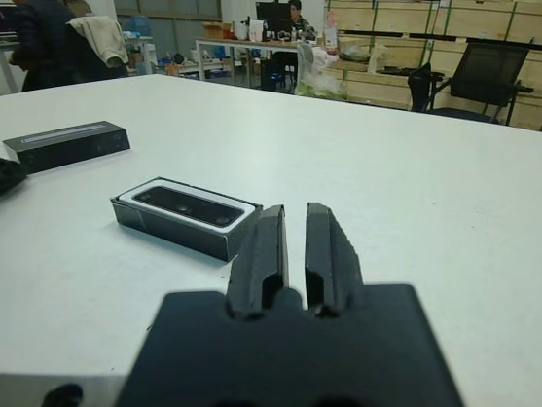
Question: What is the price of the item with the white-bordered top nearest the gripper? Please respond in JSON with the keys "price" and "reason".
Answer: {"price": null, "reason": "The price cannot be determined from the photo."}

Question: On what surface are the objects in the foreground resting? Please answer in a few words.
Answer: A white tabletop.

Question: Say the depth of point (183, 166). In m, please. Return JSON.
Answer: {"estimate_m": 0.35}

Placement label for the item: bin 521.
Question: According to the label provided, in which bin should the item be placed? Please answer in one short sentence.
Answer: The item should be placed in bin 521.

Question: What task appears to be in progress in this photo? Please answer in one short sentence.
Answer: A gripper appears to be positioned to handle an object in front of it.

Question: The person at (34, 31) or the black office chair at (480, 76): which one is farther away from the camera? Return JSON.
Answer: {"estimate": "black office chair"}

